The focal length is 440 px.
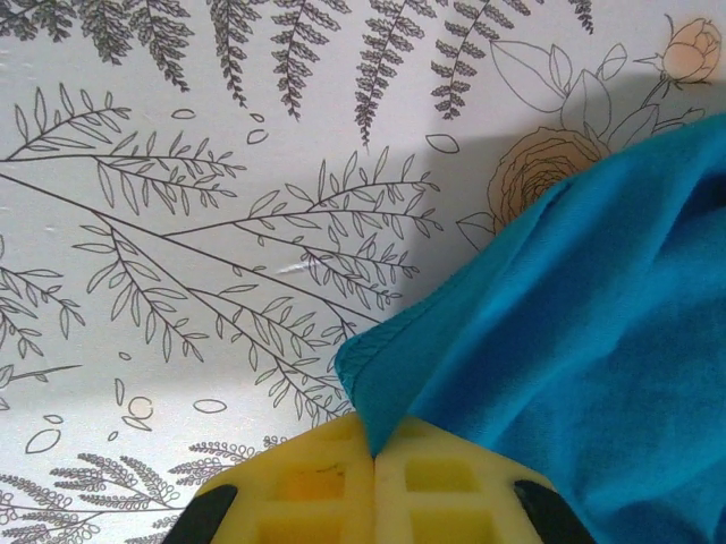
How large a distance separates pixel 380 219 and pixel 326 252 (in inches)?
0.64

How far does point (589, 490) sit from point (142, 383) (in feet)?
0.394

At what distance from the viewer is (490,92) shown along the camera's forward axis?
0.113 metres

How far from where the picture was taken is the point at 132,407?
0.109 m

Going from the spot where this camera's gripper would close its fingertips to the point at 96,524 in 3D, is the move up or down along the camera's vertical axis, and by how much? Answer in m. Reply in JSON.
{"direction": "down", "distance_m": 0.030}

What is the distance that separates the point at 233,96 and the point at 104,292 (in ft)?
0.181

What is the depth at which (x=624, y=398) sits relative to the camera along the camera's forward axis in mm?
115

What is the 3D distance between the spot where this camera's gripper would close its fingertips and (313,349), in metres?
0.030

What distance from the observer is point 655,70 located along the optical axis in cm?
12.1

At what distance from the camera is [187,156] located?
10.2 centimetres

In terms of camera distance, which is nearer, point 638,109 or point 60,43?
point 60,43

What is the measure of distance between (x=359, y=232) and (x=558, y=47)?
0.072m

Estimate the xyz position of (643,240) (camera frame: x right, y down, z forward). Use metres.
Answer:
(0.063, -0.007, 0.100)

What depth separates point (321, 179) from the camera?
109 mm

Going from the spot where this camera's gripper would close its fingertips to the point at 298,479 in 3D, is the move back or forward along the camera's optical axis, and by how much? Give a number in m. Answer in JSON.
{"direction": "back", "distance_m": 0.021}

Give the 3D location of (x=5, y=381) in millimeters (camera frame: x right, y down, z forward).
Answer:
(-85, 26, 103)

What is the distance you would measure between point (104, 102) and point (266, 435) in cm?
8.9

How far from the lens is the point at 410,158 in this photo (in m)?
0.112

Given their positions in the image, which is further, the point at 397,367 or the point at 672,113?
the point at 672,113

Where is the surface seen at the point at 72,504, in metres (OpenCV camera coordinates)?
(-0.074, 0.059, 0.110)

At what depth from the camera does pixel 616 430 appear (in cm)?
11.5

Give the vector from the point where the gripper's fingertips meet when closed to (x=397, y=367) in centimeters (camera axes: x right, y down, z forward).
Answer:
(0.4, -1.5, -0.6)

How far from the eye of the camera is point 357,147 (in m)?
0.109

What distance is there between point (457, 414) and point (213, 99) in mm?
92
